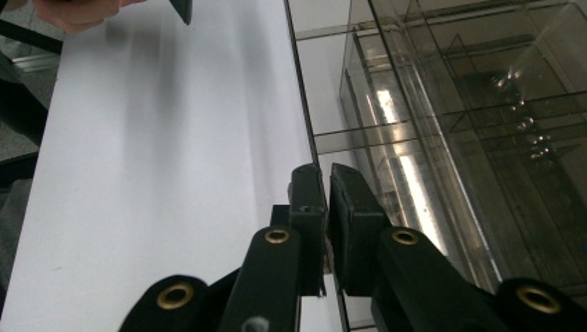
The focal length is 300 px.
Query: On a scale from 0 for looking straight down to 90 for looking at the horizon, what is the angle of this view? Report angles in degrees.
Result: 24 deg
